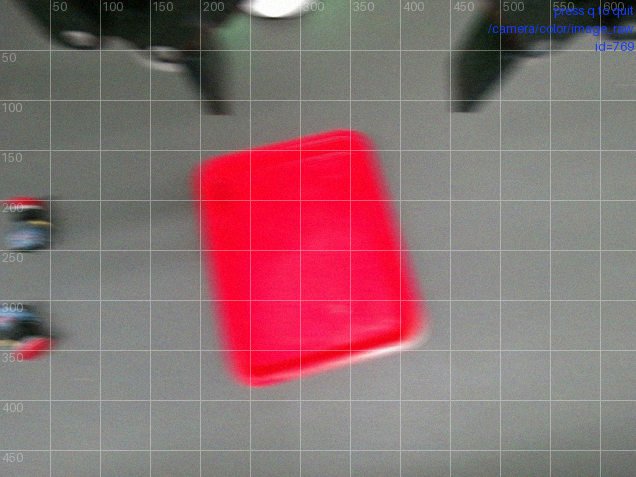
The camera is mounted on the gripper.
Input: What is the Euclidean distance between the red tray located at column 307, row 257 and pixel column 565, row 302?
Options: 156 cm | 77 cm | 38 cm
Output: 38 cm
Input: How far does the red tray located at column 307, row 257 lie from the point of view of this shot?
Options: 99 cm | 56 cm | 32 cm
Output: 56 cm
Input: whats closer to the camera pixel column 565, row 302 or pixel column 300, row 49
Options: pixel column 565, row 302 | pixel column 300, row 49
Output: pixel column 565, row 302
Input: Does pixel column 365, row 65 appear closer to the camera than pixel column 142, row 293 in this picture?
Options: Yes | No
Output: No
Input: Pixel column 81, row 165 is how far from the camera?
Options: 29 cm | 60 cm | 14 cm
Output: 60 cm
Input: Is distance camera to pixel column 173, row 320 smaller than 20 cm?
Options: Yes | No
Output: No
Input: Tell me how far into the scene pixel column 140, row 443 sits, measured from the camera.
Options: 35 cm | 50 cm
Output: 50 cm
